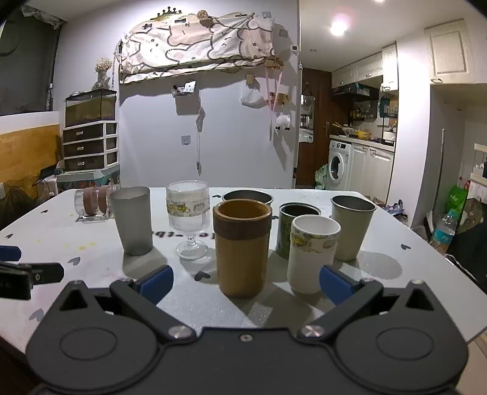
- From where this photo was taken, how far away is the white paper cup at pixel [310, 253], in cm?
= 26.4
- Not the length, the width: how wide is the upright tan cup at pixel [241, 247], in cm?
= 6.6
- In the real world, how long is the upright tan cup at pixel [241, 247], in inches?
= 5.3
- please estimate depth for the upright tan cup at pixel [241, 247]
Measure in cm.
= 26.2
